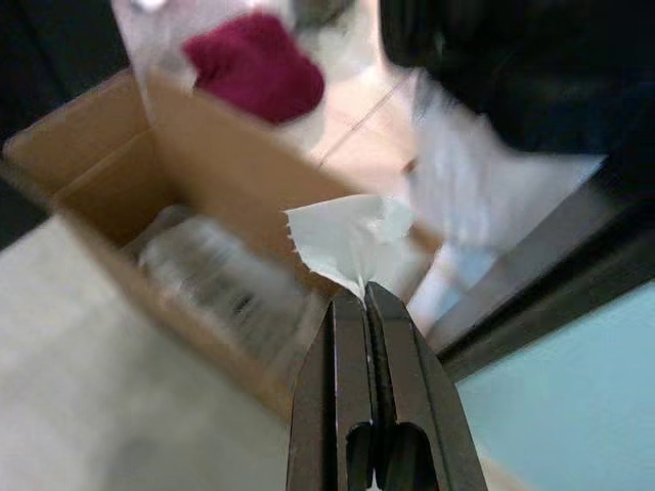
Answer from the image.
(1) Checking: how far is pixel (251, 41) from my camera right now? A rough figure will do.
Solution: The depth is 0.93 metres.
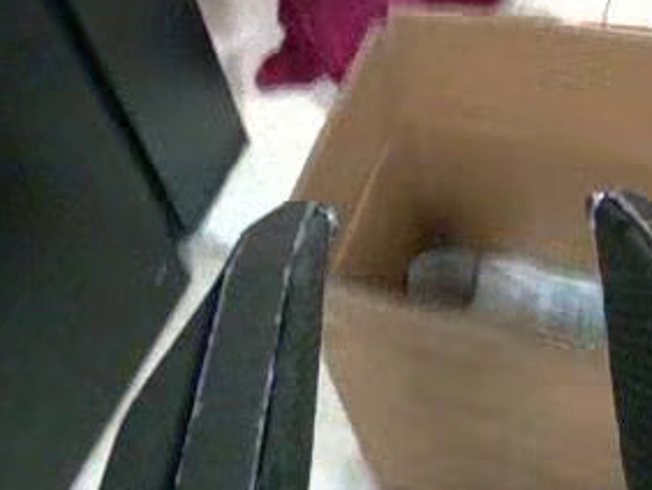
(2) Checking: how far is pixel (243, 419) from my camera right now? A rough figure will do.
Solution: The depth is 0.08 metres.
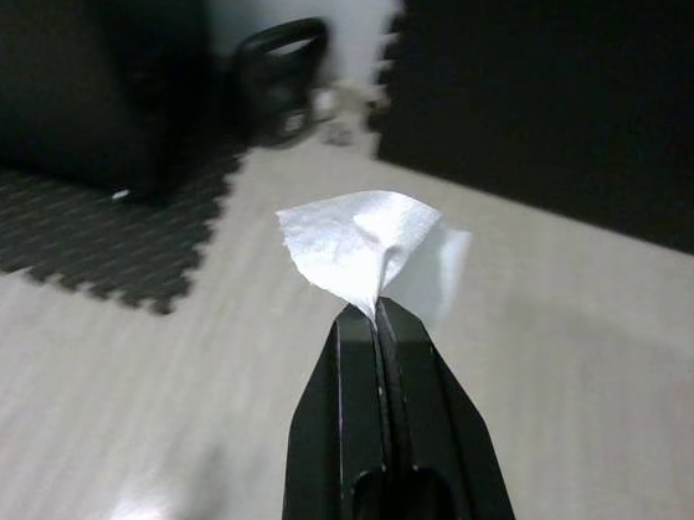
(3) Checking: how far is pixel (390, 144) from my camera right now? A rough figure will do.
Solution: The depth is 0.97 metres.
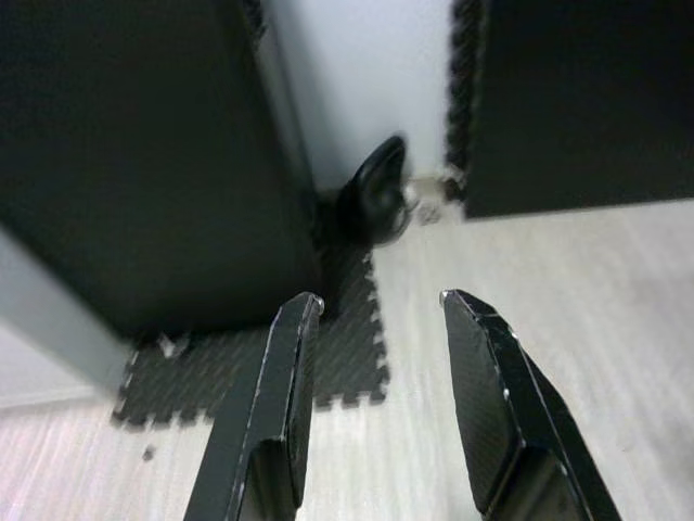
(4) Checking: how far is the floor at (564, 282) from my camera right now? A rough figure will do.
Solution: The depth is 0.96 metres.
